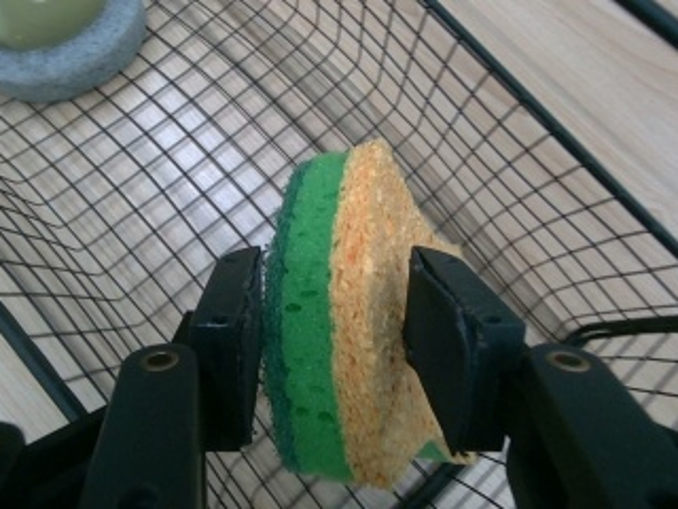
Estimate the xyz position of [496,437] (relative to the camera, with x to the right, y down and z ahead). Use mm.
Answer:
(25, 29, 75)

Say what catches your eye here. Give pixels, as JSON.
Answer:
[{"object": "sponge", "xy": [348, 319]}]

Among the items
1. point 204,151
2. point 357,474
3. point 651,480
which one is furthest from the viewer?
point 204,151

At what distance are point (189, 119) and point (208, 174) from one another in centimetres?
2.8

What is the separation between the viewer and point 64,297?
0.175m

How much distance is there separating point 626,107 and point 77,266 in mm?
260

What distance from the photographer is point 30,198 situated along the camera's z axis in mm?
182

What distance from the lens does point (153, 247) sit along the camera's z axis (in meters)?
0.185

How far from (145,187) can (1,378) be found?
93 millimetres

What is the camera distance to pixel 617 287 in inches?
8.26

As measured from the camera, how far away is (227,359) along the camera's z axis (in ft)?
0.235

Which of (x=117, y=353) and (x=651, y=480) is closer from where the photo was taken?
(x=651, y=480)

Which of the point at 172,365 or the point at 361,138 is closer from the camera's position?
the point at 172,365

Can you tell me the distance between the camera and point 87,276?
178 mm

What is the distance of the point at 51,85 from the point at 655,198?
0.271m

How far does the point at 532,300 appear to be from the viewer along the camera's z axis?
0.202 metres

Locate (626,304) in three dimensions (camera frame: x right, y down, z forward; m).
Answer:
(0.122, 0.021, 0.208)

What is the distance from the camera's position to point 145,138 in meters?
0.195
